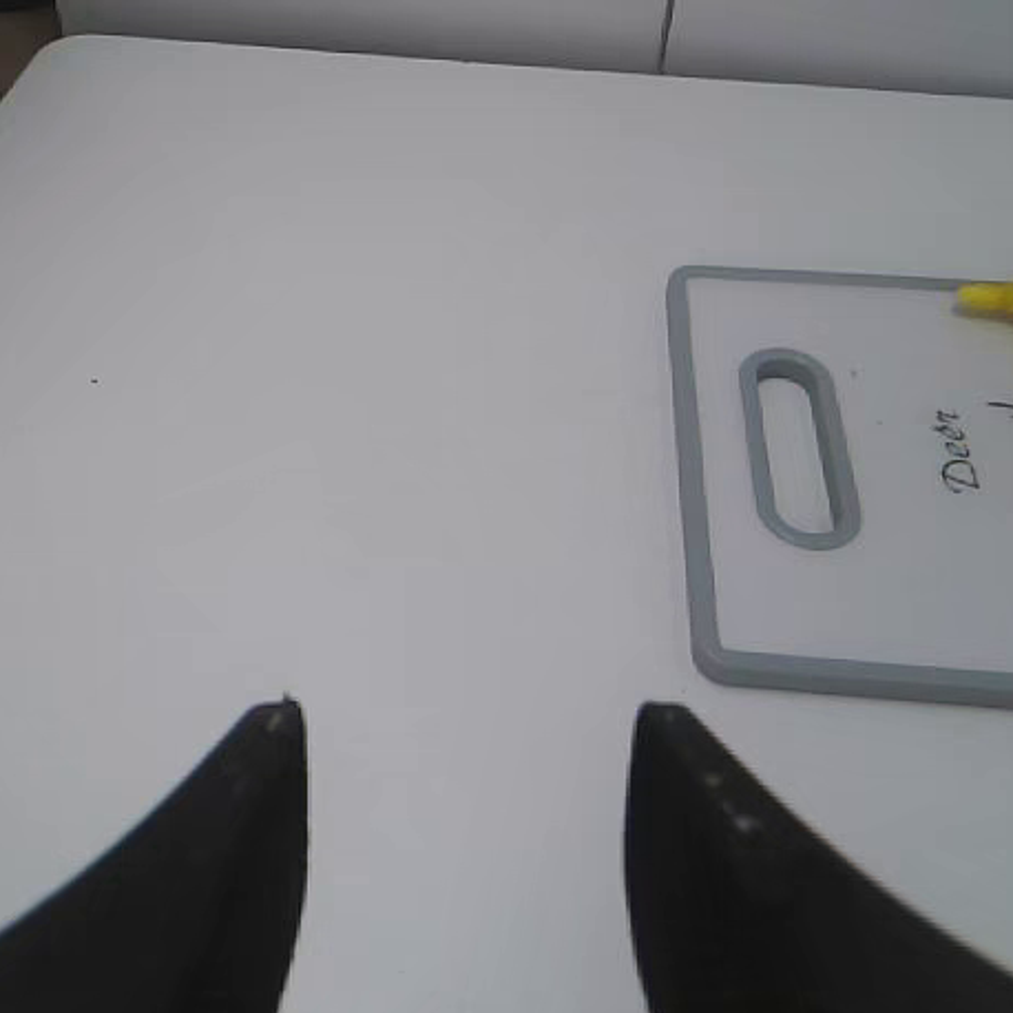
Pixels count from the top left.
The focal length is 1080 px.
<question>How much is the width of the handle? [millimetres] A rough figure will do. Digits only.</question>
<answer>40</answer>
